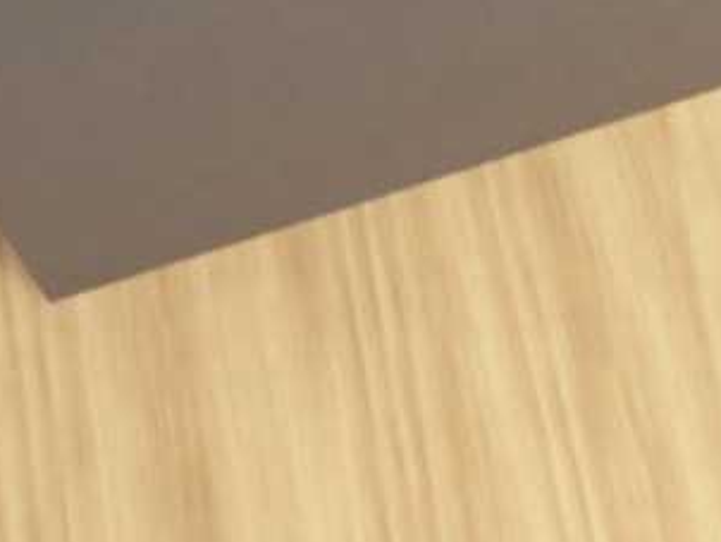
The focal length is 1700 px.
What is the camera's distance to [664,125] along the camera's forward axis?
50.7cm

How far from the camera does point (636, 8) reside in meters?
0.432

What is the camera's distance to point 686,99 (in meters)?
0.508

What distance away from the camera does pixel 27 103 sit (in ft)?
1.230

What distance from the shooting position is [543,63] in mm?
446

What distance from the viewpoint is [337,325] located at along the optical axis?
19.28 inches

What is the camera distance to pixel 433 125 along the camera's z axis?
0.462 m

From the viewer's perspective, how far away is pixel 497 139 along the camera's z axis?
488 mm

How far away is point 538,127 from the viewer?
1.608 ft
